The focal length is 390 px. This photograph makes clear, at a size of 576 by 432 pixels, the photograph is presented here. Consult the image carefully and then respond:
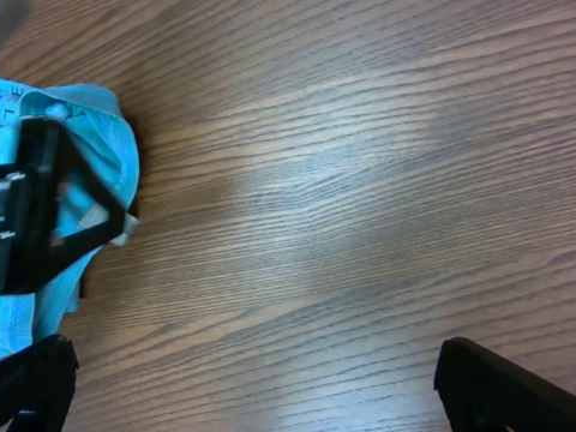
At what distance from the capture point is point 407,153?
0.302 meters

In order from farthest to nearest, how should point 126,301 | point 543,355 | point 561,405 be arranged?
point 126,301 → point 543,355 → point 561,405

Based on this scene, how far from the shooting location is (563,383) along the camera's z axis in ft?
0.956

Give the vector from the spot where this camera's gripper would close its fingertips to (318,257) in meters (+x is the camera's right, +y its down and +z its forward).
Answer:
(0.032, -0.002, 0.218)

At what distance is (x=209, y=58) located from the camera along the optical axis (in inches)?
12.64

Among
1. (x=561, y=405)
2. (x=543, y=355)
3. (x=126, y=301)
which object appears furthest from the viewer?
(x=126, y=301)

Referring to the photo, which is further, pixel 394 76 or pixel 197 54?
pixel 197 54

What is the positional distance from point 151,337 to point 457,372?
0.301 metres

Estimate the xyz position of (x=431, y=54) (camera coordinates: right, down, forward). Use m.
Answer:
(0.106, -0.120, 0.298)

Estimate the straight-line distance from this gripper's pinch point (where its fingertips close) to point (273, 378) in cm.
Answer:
24.7

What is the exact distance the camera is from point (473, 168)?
296mm

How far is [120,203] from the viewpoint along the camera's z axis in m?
0.197

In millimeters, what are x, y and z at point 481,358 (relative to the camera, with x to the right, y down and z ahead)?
(39, 29, 82)

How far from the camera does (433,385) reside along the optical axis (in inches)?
11.95

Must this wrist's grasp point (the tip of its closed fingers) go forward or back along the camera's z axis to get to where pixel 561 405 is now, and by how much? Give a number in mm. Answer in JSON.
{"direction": "back", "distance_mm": 30}

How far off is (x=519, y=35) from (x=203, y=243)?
0.929ft

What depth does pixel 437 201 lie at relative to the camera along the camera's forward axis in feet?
0.984

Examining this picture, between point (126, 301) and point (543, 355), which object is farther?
point (126, 301)

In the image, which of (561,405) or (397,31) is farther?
(397,31)

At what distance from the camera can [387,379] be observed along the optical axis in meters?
0.308

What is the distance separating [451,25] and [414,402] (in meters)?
0.284

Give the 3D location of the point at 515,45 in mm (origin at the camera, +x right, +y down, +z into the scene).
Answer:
(162, -122, 290)

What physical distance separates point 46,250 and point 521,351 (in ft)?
1.030

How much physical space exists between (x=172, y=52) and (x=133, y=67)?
0.038m

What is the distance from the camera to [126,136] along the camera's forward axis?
11.67 inches

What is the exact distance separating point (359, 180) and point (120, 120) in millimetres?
190

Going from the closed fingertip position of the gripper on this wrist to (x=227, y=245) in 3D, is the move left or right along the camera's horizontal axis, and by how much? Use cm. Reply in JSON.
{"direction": "left", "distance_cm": 4.3}
